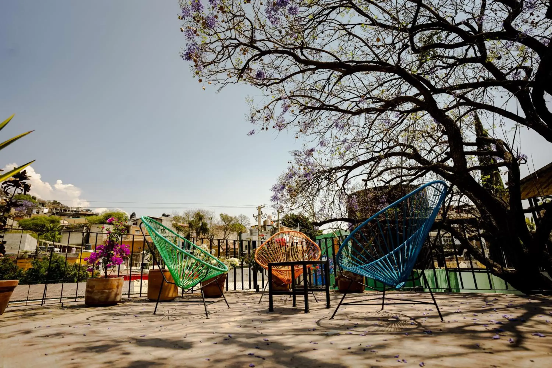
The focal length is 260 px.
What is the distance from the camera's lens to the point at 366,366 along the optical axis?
3.67 feet

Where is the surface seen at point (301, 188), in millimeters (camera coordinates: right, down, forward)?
(531, 94, 5480)

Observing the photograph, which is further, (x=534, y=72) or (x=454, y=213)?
(x=454, y=213)

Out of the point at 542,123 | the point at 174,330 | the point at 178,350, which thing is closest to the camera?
the point at 178,350

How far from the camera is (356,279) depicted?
4684 mm

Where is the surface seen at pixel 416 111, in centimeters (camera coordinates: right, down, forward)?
(212, -109, 396)

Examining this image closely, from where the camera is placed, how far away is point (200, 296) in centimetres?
422

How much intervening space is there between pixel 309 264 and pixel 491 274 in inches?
173

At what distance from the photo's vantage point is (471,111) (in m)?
4.09

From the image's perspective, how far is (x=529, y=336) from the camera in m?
1.46

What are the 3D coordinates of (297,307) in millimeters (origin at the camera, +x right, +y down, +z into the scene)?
(249, 1432, 3055)

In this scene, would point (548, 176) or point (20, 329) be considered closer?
point (20, 329)

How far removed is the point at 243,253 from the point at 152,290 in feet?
7.08

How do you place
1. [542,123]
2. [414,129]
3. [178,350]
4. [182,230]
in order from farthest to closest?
[182,230] → [414,129] → [542,123] → [178,350]

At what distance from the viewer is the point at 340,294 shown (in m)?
4.27

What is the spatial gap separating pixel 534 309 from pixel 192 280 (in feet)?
9.85

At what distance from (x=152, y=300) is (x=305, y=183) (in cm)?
336

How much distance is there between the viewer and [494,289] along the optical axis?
168 inches

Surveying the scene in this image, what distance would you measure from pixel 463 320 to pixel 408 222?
121cm

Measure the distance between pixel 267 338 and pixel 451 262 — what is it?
34.6ft

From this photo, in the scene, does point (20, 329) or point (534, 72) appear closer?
point (20, 329)

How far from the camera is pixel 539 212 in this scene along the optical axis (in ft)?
13.6

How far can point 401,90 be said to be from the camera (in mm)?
4289
